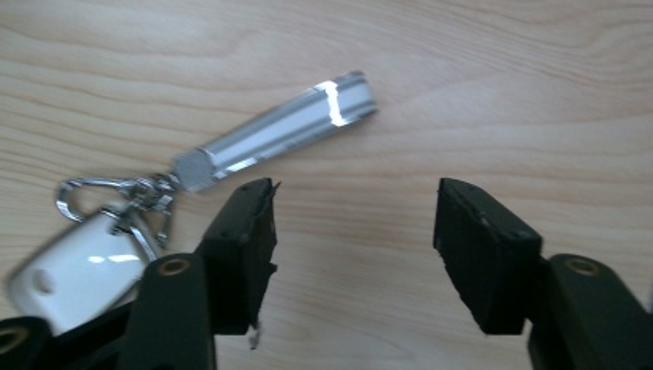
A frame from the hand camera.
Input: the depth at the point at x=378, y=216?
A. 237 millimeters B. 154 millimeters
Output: B. 154 millimeters
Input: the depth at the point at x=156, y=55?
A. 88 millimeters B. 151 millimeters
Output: B. 151 millimeters
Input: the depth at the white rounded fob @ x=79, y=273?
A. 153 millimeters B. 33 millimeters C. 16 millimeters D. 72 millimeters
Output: A. 153 millimeters
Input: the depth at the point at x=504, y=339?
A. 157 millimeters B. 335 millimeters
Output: A. 157 millimeters
